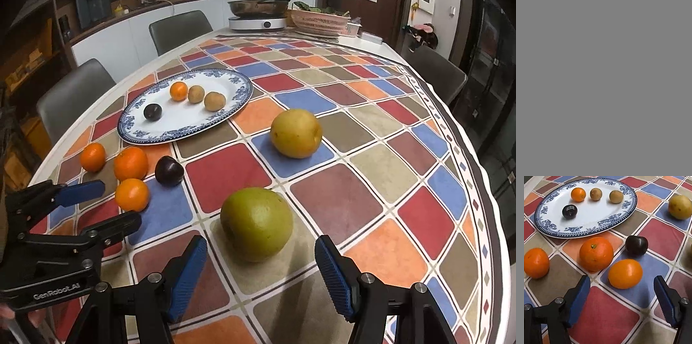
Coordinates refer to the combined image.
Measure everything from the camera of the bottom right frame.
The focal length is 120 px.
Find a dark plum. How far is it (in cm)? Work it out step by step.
Location: (636, 245)
Endpoints: (625, 245), (648, 246)
Size in pixels = √((648 - 625)² + (246 - 245)²) = 23 px
Physical size ≈ 2.9 cm
Depth = focal length × physical size / size in pixels = 120 × 2.9 / 23 = 15.1 cm
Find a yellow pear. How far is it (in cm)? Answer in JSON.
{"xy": [680, 207], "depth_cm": 18.3}
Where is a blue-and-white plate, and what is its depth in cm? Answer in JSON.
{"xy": [587, 223], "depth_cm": 18.8}
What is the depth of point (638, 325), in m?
0.109
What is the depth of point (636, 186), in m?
0.287
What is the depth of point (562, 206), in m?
0.222
